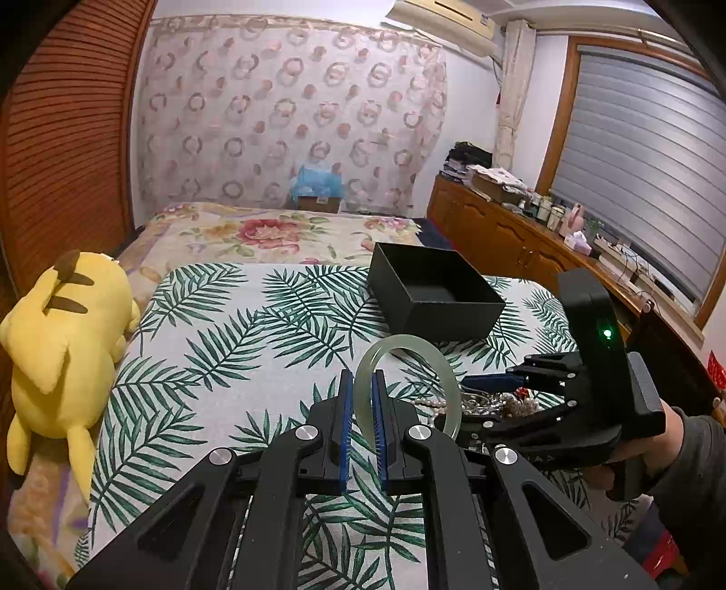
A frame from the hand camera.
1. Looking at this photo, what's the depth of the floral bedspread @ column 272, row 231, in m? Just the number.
1.11
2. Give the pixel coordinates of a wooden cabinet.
column 512, row 236
